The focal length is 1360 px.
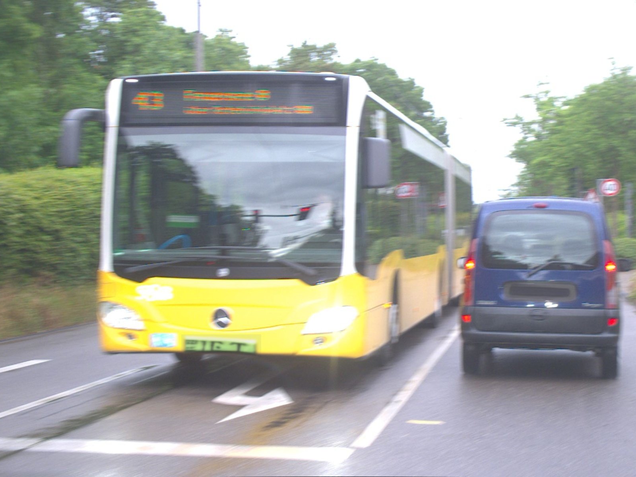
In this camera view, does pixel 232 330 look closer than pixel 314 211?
Yes

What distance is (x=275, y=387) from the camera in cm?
1249

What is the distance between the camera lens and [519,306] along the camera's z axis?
13.0 metres

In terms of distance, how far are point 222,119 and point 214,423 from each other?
3.41 metres

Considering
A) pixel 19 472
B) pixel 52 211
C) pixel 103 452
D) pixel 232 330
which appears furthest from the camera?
pixel 52 211

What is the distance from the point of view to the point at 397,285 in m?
14.1

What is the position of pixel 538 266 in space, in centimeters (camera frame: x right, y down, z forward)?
(211, 26, 1299)

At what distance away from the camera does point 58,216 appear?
850 inches

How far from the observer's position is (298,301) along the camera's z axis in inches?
487

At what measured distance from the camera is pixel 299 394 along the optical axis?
474 inches

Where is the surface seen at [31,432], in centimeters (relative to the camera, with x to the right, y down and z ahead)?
(-202, 136, 964)

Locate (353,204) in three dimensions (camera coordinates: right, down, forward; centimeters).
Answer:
(32, -30, 1219)

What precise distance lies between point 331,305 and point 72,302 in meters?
9.99

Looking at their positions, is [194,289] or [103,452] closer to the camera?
[103,452]

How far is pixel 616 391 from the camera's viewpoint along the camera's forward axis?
40.9 ft

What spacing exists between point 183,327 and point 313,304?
1215 mm

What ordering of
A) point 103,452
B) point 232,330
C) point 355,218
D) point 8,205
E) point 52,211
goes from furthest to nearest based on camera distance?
point 52,211
point 8,205
point 355,218
point 232,330
point 103,452

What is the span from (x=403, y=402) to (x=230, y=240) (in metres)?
2.42

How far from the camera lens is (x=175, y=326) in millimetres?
12515

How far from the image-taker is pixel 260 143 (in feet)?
42.1

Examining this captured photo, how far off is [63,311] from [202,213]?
7408 millimetres

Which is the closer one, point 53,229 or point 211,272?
point 211,272

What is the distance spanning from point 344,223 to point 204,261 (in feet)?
5.45
